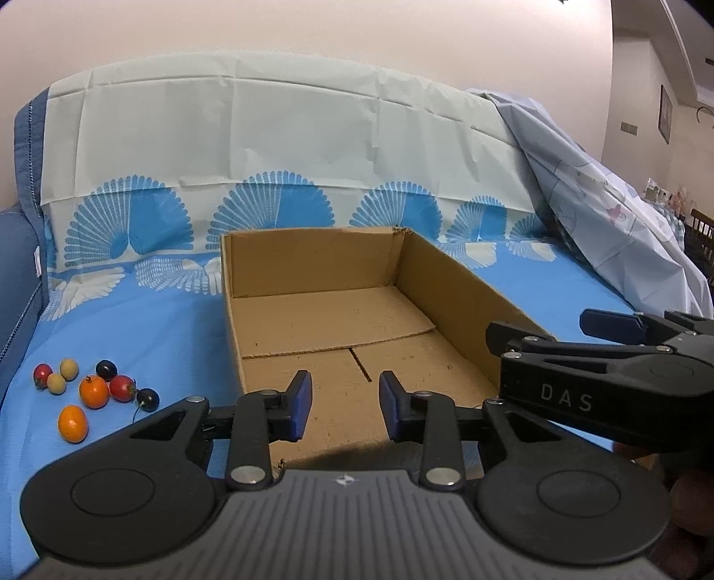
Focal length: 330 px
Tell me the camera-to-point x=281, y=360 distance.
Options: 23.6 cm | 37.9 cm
37.9 cm
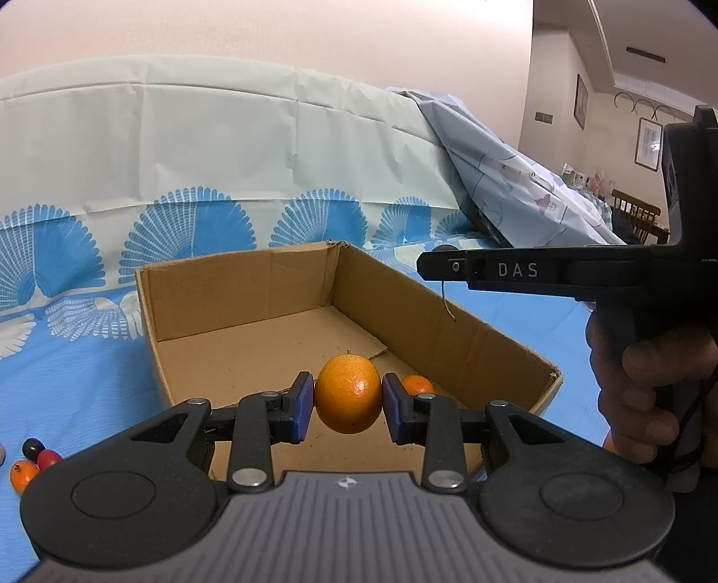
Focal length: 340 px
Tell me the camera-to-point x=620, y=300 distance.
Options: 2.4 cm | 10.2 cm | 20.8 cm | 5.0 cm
10.2 cm
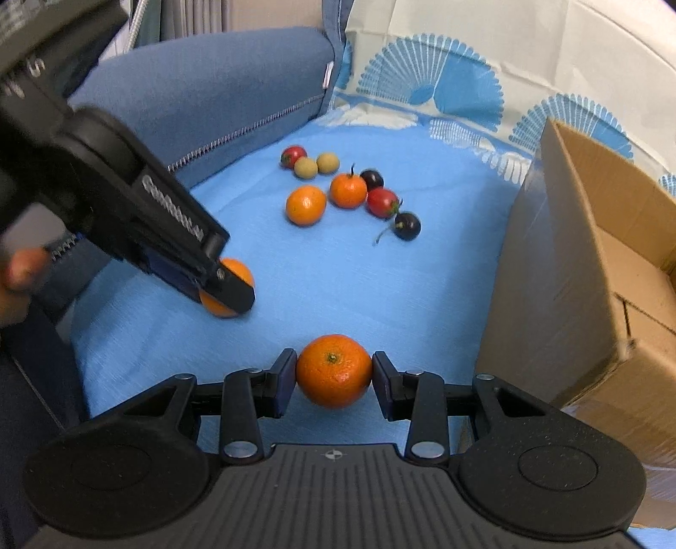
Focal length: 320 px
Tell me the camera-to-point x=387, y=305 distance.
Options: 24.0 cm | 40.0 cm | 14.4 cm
24.0 cm
